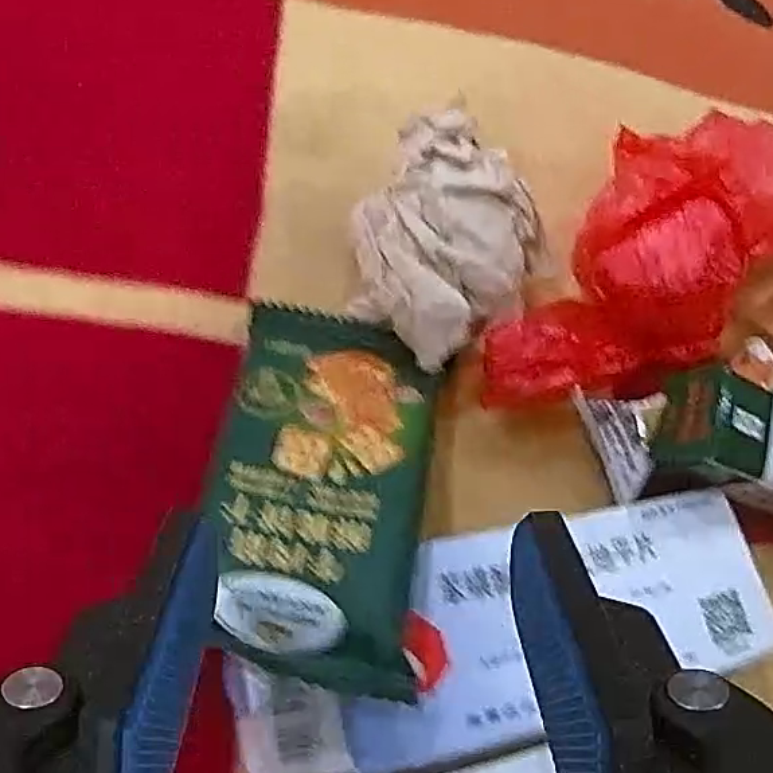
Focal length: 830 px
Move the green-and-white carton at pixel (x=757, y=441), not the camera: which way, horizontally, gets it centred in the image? left
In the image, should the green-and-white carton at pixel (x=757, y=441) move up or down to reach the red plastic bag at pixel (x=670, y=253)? up
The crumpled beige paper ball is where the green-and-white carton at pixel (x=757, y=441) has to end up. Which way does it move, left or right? left
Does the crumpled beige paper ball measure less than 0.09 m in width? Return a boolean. true
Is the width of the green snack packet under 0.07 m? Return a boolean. true
